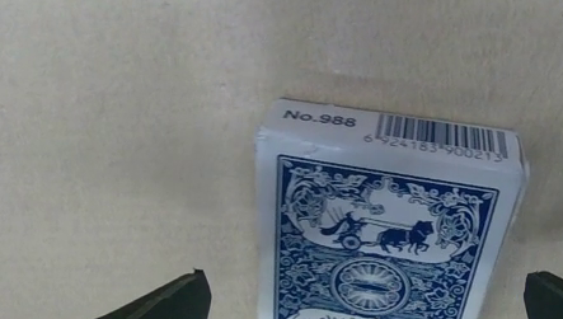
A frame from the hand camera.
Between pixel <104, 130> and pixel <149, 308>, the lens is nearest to pixel <149, 308>.
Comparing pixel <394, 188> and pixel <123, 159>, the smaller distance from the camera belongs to pixel <394, 188>.
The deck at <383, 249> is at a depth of fifteen centimetres.
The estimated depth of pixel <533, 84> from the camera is thirteen centimetres.
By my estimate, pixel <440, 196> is thirteen centimetres from the camera.
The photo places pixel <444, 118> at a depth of fourteen centimetres.
